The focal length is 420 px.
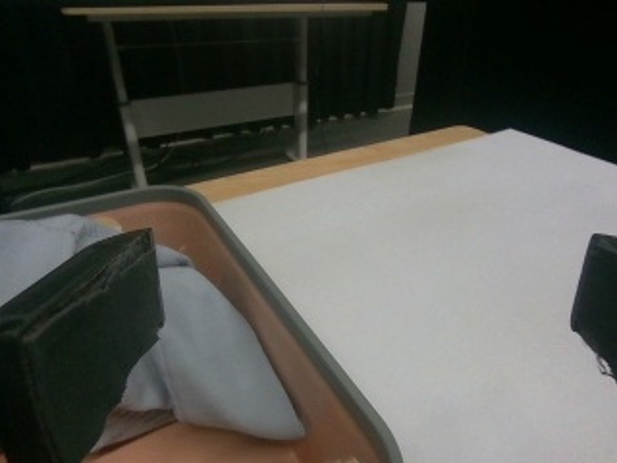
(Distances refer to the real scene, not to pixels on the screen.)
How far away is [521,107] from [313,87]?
61.64 inches

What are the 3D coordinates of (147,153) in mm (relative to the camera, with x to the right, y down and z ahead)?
(-813, -395, 2156)

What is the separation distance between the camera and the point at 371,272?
0.368 m

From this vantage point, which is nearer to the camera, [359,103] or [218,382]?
[218,382]

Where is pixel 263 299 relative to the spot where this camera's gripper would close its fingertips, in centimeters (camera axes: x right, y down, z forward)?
(-3.9, 3.4, 11.1)

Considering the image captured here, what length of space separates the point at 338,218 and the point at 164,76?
1794 millimetres

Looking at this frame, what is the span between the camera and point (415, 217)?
0.451m

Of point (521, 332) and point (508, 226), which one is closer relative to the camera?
point (521, 332)

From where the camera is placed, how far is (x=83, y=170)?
204.1cm

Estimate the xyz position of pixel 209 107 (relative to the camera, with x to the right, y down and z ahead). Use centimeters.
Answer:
(-41.8, -52.6, 178.9)

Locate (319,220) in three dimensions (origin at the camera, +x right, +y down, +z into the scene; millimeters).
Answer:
(12, -11, 442)

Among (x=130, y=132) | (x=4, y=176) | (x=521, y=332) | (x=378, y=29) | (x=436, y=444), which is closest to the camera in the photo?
(x=436, y=444)

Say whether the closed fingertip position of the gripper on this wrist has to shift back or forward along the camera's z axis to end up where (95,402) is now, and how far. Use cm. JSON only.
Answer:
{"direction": "back", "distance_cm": 4.4}

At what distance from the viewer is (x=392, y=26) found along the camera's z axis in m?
2.477

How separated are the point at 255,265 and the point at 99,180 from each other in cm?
197.4

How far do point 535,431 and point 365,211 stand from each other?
0.889ft

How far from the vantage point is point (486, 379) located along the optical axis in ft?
0.894

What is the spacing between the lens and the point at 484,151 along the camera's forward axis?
616 mm

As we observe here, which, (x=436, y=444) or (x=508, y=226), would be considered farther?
(x=508, y=226)

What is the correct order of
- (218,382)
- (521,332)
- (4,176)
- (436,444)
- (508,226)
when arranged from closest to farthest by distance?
(218,382)
(436,444)
(521,332)
(508,226)
(4,176)

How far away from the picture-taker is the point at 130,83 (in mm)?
1889

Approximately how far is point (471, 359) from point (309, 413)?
5.66 inches

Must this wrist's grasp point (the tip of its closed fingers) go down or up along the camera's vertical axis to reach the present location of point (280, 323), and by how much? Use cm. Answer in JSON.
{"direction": "down", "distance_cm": 4.3}

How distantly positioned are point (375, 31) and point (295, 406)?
2601 millimetres

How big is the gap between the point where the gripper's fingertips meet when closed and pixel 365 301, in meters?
0.234

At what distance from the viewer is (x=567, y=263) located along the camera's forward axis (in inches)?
15.00

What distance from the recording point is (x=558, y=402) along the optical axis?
258 mm
